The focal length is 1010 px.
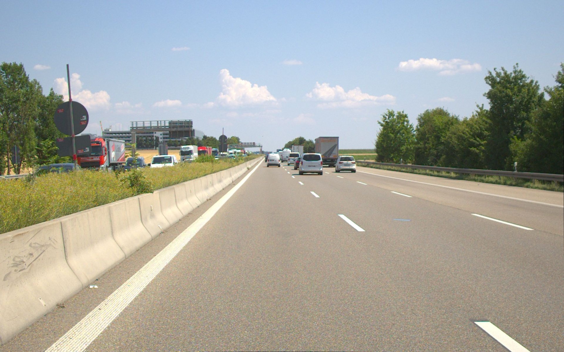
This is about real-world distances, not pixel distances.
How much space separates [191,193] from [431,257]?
12894mm

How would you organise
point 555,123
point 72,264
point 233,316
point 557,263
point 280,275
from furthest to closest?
1. point 555,123
2. point 557,263
3. point 280,275
4. point 72,264
5. point 233,316

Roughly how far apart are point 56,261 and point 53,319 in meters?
1.41

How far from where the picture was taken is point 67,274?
10946mm

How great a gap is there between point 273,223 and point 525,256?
8526 millimetres

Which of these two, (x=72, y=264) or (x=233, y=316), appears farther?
(x=72, y=264)

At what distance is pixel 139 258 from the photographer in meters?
15.1

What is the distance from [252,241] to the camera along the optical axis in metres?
18.5

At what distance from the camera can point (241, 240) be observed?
18.6 m

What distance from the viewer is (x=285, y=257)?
15.5m

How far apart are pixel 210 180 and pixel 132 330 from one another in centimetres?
2690

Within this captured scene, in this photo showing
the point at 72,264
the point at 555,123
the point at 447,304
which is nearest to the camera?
the point at 447,304

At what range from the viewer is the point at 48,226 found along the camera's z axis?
10.6 m

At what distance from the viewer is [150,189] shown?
20.6m

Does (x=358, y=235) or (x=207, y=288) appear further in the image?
(x=358, y=235)

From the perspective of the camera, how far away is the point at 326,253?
1612 centimetres

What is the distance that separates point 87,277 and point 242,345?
3896mm

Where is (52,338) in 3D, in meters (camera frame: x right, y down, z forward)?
(-1.91, 1.39, 8.44)

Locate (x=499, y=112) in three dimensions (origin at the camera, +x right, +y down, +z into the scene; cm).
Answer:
(1561, -427, 7168)

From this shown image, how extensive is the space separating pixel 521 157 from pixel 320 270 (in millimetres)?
56272

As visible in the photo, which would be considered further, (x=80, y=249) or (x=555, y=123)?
(x=555, y=123)

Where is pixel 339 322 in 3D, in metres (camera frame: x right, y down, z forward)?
(0.56, 1.40, 9.42)

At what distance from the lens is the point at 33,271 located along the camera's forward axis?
9.74m
